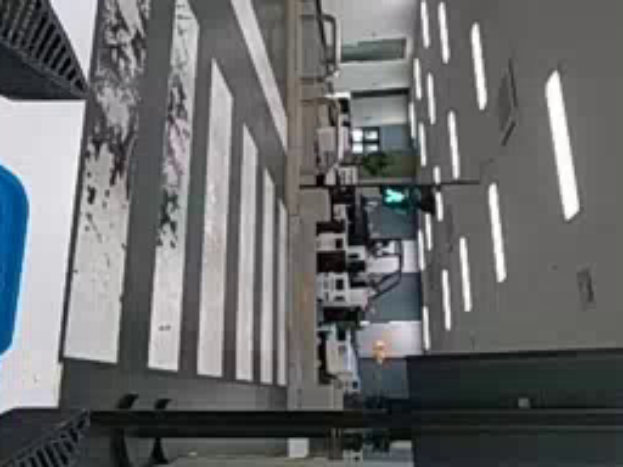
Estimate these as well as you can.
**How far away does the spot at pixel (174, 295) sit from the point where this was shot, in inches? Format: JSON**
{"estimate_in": 113.0}

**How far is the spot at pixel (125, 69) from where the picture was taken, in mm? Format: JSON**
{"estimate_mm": 2406}

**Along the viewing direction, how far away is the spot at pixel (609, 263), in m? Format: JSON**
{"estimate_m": 3.618}

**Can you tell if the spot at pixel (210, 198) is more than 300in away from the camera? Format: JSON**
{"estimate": false}

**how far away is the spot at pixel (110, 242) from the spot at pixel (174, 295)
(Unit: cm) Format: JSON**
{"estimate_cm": 75.0}

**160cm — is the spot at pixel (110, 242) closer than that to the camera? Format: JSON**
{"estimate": false}

